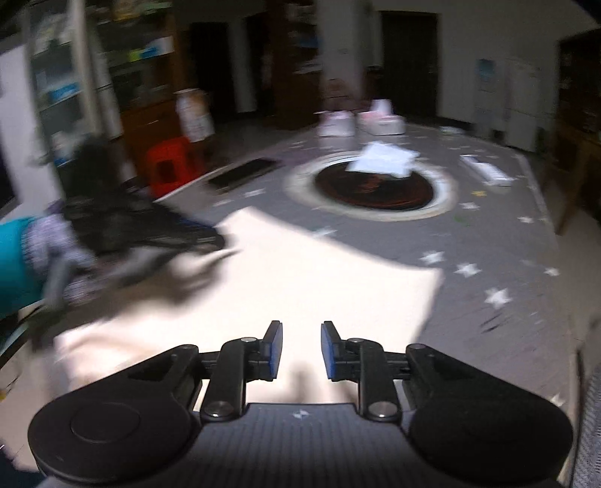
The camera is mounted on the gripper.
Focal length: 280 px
(1) Please compute the straight-line distance between pixel (295, 369) and pixel (339, 24). I need it in metres. No need to be exact.
Solution: around 4.5 m
(2) Now find how far pixel (235, 144) is from pixel (299, 124). I need it in metres. No need to be exact.
Solution: around 1.0 m
(3) Estimate depth: pixel (295, 369). I need it in metres. No need to be exact.
Solution: around 0.2 m
